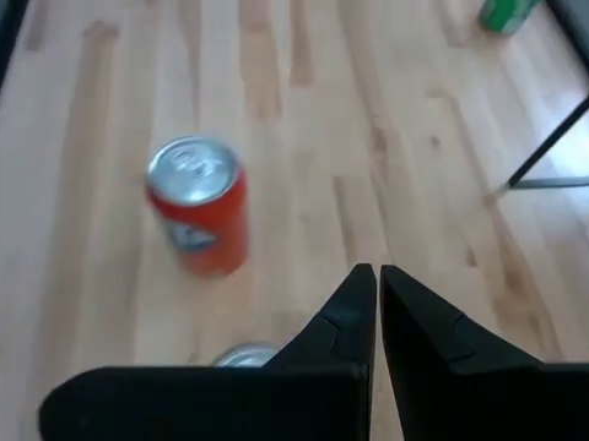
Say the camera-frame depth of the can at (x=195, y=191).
24.4 cm from the camera.
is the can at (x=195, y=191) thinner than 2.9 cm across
nope
